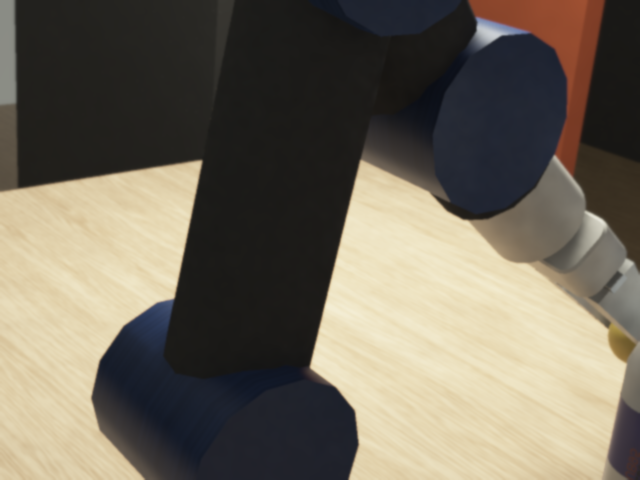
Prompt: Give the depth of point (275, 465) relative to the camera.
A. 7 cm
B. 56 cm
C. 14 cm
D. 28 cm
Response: B

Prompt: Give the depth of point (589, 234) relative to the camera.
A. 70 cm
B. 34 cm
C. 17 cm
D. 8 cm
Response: A

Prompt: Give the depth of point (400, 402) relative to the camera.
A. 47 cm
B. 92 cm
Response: B

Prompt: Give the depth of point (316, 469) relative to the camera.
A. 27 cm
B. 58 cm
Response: B

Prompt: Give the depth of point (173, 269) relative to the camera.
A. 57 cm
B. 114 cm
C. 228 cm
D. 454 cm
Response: B

